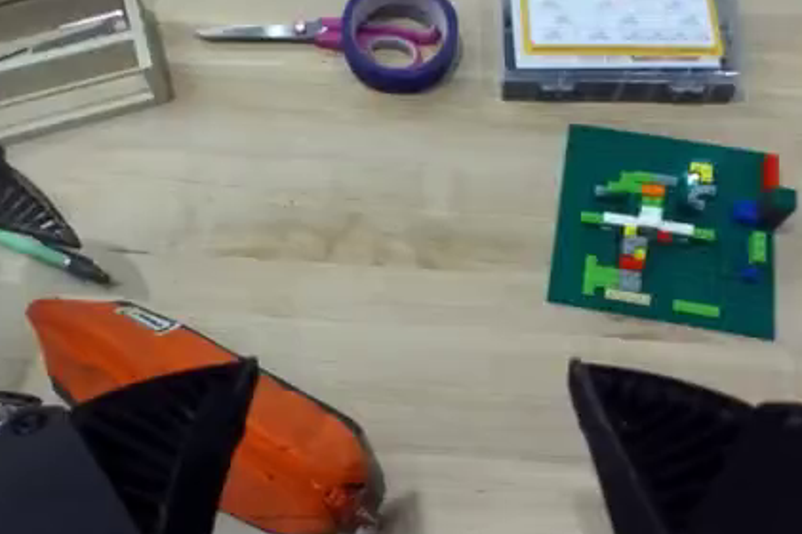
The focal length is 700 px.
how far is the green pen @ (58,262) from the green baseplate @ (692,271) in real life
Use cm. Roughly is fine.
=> 47cm
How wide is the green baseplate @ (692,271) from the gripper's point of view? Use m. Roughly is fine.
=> roughly 0.15m
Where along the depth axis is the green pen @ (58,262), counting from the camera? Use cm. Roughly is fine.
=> Roughly 52cm from the viewpoint.
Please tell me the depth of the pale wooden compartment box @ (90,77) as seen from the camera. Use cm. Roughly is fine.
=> That's 58cm.
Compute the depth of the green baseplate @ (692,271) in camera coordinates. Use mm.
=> The green baseplate @ (692,271) sits about 511mm away.
